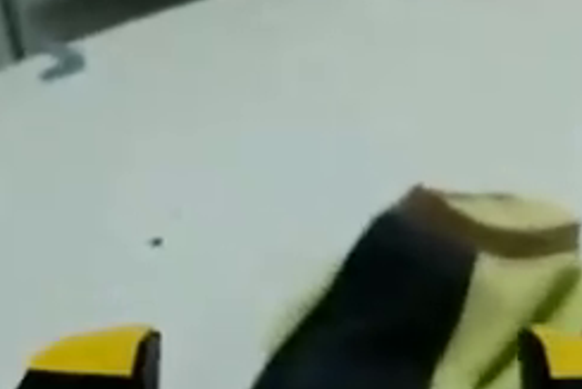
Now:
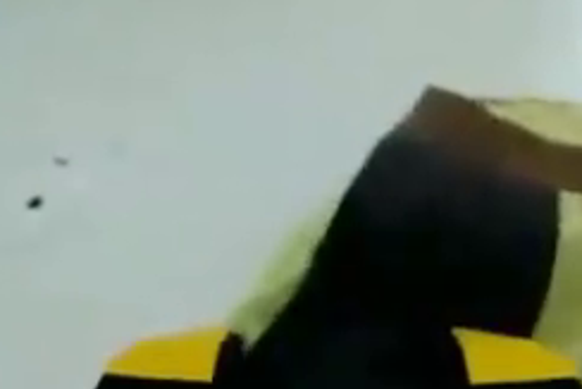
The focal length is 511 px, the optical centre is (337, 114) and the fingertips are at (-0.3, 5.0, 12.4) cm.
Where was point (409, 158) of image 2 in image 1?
[394, 230]
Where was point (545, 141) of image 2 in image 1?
[479, 225]
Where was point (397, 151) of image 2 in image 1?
[387, 224]
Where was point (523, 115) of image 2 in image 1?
[475, 206]
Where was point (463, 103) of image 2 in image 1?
[434, 199]
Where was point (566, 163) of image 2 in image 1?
[491, 238]
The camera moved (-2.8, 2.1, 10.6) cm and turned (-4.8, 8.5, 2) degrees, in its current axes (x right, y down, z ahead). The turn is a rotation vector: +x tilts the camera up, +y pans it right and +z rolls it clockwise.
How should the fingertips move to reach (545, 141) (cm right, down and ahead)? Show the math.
Same point in image 1: (479, 225)
Lens distortion: large, but it has little effect on this depth
Without the rotation = (479, 225) rotated by (4.8, -8.5, -2) degrees = (401, 175)
Parallax in x = 401 - 545 = -144 px
Pixels from centre = 401 - 337 = 64 px
Depth = (focal length · move right - pixels from centre · move ahead) / parallax = (511 · (-2.8) - 64 · 10.6) / (-144) = (-1430.8 - 678.4) / (-144) = -2109.2 / (-144) = 14.6 cm
Right of the camera ≈ 6.4 cm
Down from the camera ≈ 0.8 cm
From the fingertips = (right, down, depth) - fingertips = (6.4, 0.8, 14.6) - (-0.3, 5.0, 12.4) = (6.7, -4.2, 2.2) cm
Is that point where the fingertips would close? no
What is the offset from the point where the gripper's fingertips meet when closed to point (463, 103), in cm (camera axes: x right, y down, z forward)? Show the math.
Same point in image 1: (434, 199)
Lens distortion: small
Without the rotation = (434, 199) rotated by (4.8, -8.5, -2) degrees = (359, 152)
Parallax in x = 359 - 463 = -104 px
Pixels from centre = 359 - 337 = 22 px
Depth = (focal length · move right - pixels from centre · move ahead) / parallax = (511 · (-2.8) - 22 · 10.6) / (-104) = (-1430.8 - 233.2) / (-104) = -1664 / (-104) = 16.0 cm
Right of the camera ≈ 4.1 cm
Down from the camera ≈ -0.3 cm
From the fingertips = (right, down, depth) - fingertips = (4.1, -0.3, 16.0) - (-0.3, 5.0, 12.4) = (4.4, -5.3, 3.6) cm
Is that point where the fingertips would close? no
